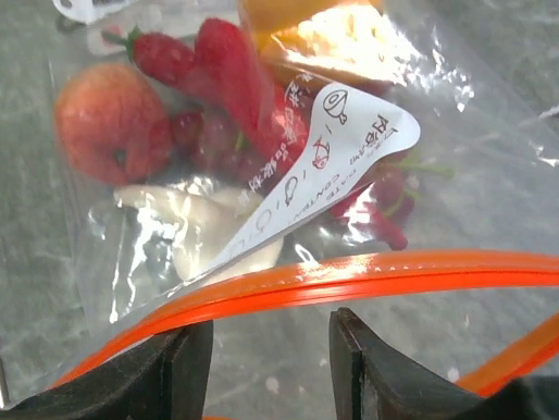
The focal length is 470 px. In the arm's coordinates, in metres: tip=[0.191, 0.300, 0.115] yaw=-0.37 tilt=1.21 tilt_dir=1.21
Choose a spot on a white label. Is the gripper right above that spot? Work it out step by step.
White label: pixel (361, 130)
Spot straight below the gripper: (269, 318)
Offset right in the picture ≈ 0.031 m
Offset up in the picture ≈ 0.062 m
Picture right, in the arm's axes = (cos(yaw), sin(yaw)) = (cos(-0.37), sin(-0.37)) = (0.932, -0.362)
Picture up, in the arm's axes = (-sin(yaw), cos(yaw)) = (0.362, 0.932)
Move = offset right * picture right + offset up * picture up = 0.031 * (0.932, -0.362) + 0.062 * (0.362, 0.932) = (0.051, 0.047) m
Target = tip + move = (0.191, 0.300) + (0.051, 0.047) = (0.242, 0.347) m
Distance to move = sqrt(0.051^2 + 0.047^2) = 0.069 m
Lined up (within 0.02 m)? 0.069 >= 0.02, so no
